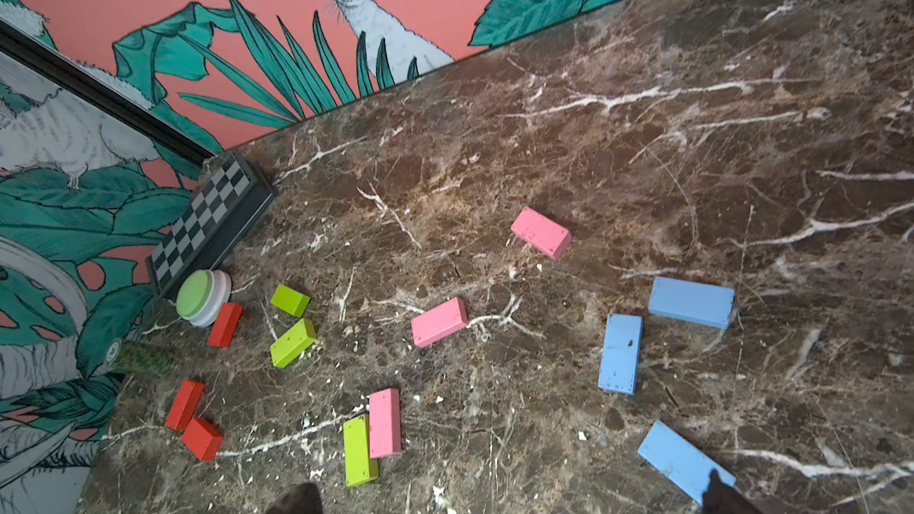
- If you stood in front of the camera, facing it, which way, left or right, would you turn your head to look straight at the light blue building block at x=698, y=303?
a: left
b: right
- a
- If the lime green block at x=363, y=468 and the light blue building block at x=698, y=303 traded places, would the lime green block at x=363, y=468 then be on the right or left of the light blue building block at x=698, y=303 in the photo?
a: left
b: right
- b
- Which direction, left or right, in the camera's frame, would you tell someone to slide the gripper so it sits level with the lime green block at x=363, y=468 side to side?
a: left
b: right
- a
